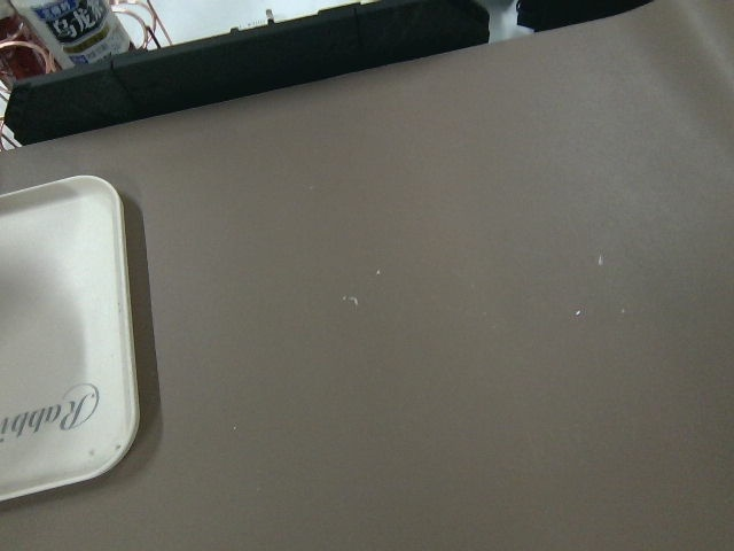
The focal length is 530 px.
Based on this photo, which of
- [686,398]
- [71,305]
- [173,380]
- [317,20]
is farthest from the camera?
[317,20]

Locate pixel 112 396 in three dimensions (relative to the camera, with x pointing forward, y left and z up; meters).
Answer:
(0.355, 0.170, -0.079)

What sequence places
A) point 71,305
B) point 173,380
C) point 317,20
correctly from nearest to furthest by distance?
point 173,380
point 71,305
point 317,20

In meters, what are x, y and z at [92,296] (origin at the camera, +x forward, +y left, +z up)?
(0.384, 0.198, -0.013)

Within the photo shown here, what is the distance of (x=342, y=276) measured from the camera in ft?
1.204

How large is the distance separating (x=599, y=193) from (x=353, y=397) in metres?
0.218

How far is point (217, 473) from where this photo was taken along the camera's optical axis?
1.081ft

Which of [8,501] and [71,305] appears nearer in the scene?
[8,501]

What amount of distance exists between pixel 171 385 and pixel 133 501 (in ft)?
0.239

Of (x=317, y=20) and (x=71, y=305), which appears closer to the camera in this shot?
(x=71, y=305)

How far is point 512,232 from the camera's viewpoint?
366mm

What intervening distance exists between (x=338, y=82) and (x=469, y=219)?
16.2 centimetres

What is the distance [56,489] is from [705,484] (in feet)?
1.288

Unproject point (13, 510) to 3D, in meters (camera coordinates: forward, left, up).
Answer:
(0.335, 0.224, -0.146)

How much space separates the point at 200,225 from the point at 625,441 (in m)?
0.318

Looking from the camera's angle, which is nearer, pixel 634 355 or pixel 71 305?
pixel 634 355

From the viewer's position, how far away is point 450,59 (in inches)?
16.82

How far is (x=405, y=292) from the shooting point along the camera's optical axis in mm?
359

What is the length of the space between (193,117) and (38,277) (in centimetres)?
17.1

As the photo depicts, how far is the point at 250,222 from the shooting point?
0.390 metres

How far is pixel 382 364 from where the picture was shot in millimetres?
343

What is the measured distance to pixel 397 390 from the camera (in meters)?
0.337

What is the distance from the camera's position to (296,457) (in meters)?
0.329
